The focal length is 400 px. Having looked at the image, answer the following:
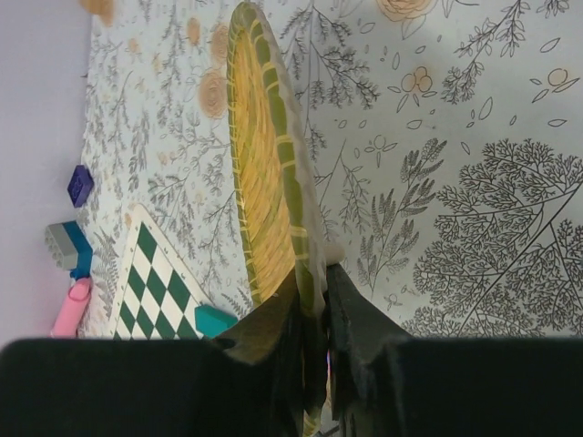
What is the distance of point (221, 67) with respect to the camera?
31.7 centimetres

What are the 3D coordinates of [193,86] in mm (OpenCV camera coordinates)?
(-84, -113, 347)

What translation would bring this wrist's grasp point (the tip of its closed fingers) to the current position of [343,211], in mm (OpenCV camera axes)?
(24, -24, 109)

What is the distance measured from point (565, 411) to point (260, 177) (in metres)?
0.21

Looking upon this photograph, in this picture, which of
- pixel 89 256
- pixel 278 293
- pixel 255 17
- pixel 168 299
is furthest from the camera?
pixel 89 256

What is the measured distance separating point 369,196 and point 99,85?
38.4cm

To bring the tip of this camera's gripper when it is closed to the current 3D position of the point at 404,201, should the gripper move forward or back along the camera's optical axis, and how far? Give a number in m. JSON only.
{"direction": "forward", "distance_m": 0.077}

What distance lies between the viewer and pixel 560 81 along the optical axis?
0.16 m

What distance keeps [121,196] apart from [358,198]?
0.35 meters

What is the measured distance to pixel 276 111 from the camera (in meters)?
0.11

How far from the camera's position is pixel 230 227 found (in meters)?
0.35

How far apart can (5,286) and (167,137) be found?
0.43m

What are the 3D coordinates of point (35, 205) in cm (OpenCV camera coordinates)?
(-35.2, -1.8, 56.8)

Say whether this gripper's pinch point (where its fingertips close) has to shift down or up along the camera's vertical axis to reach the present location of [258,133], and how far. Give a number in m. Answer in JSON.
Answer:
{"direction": "up", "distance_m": 0.067}

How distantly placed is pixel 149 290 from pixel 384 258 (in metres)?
0.34

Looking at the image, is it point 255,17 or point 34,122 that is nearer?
point 255,17

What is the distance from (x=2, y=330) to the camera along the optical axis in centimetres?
67.3

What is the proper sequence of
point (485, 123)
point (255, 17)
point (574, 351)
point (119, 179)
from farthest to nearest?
point (119, 179)
point (485, 123)
point (255, 17)
point (574, 351)

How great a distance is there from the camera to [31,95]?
47.3 centimetres

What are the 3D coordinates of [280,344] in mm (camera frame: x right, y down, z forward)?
(-2, 24, 75)

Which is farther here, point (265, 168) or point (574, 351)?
point (265, 168)

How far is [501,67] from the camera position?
0.18 metres

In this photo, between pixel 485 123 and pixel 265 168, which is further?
pixel 265 168

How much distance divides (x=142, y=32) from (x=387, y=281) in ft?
1.09

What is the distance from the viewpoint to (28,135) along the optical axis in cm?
50.0

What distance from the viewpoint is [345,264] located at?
0.27 meters

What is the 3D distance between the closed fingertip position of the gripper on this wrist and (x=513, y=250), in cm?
10.7
